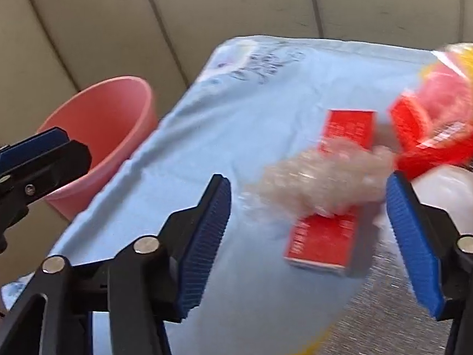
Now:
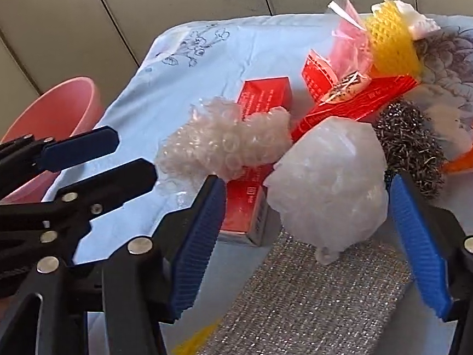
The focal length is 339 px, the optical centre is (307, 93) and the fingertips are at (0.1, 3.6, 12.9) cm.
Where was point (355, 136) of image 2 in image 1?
out of view
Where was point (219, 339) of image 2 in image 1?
out of view
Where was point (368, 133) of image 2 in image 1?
out of view
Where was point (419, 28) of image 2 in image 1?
out of view
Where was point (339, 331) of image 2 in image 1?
out of view
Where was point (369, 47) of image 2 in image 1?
out of view
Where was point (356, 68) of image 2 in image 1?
[458, 117]
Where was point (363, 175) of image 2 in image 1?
out of view
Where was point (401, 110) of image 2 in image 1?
out of view
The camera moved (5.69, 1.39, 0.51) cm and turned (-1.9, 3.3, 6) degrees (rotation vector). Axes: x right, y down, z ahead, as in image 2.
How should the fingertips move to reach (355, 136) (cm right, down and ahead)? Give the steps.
Match in image 1: out of view, so can't triangulate
Depth by eye ≈ 14.9 cm
Right of the camera = (x − centre x) × depth / focal length = (355 − 307) × 14.9 / 339 = 2.1 cm
Down from the camera = (y − centre y) × depth / focal length = (136 − 93) × 14.9 / 339 = 1.9 cm
From the fingertips = (right, down, depth) − fingertips = (2.1, 1.9, 14.9) − (0.1, 3.6, 12.9) = (2.0, -1.7, 2.0) cm
Would closing now pinch that exact spot? no
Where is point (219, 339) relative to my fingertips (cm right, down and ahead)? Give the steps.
Match in image 1: out of view, so can't triangulate
Depth by eye ≈ 13.7 cm
Right of the camera ≈ -4.6 cm
Down from the camera ≈ 12.8 cm
From the fingertips = (right, down, depth) − fingertips = (-4.6, 12.8, 13.7) − (0.1, 3.6, 12.9) = (-4.7, 9.2, 0.8) cm
Would closing now pinch that exact spot? no
